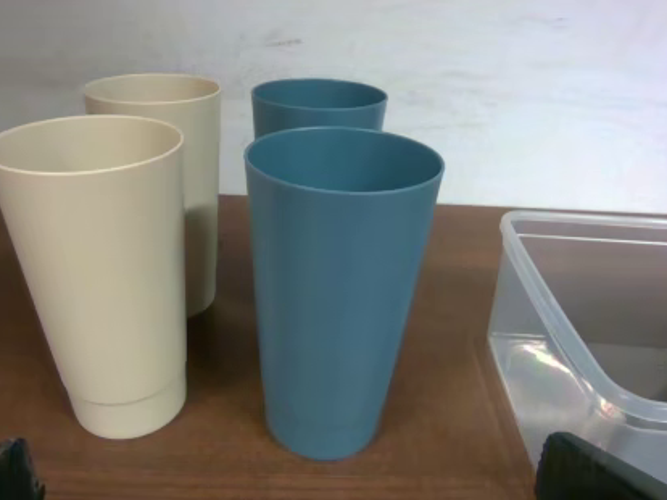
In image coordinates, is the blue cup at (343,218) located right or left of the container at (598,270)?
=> Left.
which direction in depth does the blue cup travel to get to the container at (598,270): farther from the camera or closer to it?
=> Farther.
